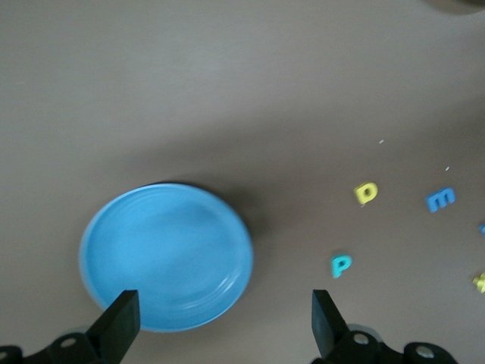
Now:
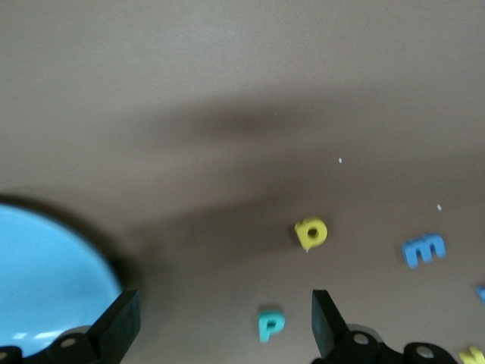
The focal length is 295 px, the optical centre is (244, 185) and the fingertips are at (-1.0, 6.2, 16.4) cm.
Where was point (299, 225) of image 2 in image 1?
[357, 188]
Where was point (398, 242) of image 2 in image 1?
[422, 194]
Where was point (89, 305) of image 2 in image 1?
[231, 254]
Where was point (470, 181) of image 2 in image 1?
[465, 148]
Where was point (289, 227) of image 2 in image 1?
[351, 190]
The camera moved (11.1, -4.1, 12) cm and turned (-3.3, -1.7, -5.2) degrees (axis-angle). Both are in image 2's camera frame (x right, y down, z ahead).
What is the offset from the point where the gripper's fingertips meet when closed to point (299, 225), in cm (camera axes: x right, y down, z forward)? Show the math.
Match in image 1: (357, 188)
Lens distortion: small
Without the rotation = (357, 188) rotated by (3.3, 1.7, 5.2) degrees = (367, 182)
Parallax in x = 367 - 299 = 68 px
Pixels from centre = 367 - 244 = 123 px
Depth = (focal length * move right - pixels from centre * move ahead) / parallax = (295 * 11.1 - 123 * 12) / 68 = (3274.5 - 1476) / 68 = 1798.5 / 68 = 26.4 cm
Right of the camera = (x - centre x) * depth / focal length = (299 - 244) * 26.4 / 295 = 4.9 cm
Down from the camera = (y - centre y) * depth / focal length = (225 - 185) * 26.4 / 295 = 3.6 cm
From the fingertips = (right, down, depth) - fingertips = (4.9, 3.6, 26.4) - (-1.0, 6.2, 16.4) = (5.9, -2.6, 10.0) cm
Is that point where the fingertips would close? no
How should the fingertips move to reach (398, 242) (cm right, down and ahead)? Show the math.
Match in image 1: (422, 194)
Lens distortion: small
Without the rotation = (422, 194) rotated by (3.3, 1.7, 5.2) degrees = (433, 194)
Parallax in y = 194 - 242 = -48 px
Pixels from centre = 194 - 185 = 9 px
Depth = (focal length * move down - pixels from centre * move ahead) / parallax = (295 * (-4.1) - 9 * 12) / (-48) = (-1209.5 - 108) / (-48) = -1317.5 / (-48) = 27.4 cm
Right of the camera: about 14.4 cm
Down from the camera: about 5.4 cm
From the fingertips = (right, down, depth) - fingertips = (14.4, 5.4, 27.4) - (-1.0, 6.2, 16.4) = (15.4, -0.8, 11.0) cm
Is that point where the fingertips would close? no
